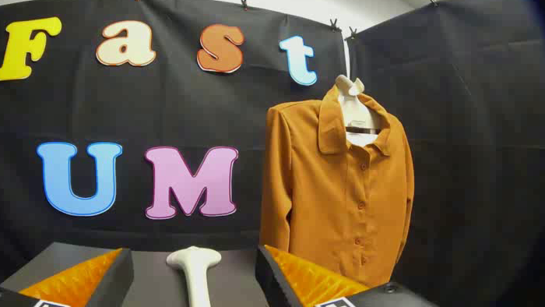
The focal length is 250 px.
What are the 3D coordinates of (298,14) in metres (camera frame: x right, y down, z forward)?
(0.202, -0.854, 1.212)

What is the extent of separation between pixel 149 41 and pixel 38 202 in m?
0.813

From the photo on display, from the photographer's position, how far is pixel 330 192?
0.512 meters

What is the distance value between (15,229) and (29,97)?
0.585 metres

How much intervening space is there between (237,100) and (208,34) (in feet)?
1.118

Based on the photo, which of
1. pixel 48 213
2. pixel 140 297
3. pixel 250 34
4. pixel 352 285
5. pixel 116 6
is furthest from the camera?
pixel 250 34

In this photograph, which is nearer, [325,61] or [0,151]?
[0,151]

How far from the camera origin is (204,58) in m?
0.919

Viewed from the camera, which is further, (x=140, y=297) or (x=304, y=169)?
(x=304, y=169)

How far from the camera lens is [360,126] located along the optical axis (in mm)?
560

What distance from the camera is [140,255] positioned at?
0.480 metres

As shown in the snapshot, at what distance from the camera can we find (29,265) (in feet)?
0.916

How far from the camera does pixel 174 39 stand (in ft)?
2.792

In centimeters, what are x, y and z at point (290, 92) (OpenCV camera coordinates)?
(9.3, -31.3, 113.5)

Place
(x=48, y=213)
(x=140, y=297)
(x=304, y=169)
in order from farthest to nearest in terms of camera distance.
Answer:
(x=48, y=213)
(x=304, y=169)
(x=140, y=297)

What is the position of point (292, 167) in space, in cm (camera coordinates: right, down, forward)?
(3.9, 3.0, 48.7)

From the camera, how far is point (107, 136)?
73.1cm

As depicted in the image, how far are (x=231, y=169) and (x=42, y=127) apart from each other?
0.729 m

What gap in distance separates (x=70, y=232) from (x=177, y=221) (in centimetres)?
41.3

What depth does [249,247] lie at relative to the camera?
1002mm

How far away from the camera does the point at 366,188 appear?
54.5cm

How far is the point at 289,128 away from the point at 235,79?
602 mm

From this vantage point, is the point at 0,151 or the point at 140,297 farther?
the point at 0,151
